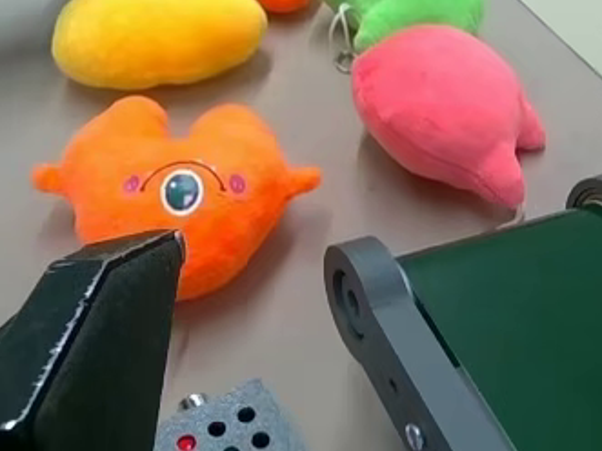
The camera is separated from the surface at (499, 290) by 21.4 centimeters.
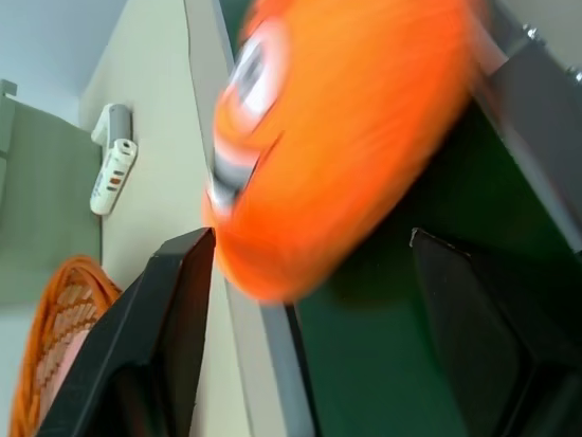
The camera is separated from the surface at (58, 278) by 37.3 centimeters.
